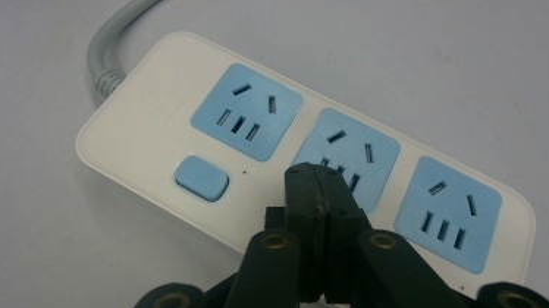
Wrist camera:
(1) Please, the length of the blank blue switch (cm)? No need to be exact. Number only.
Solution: 2
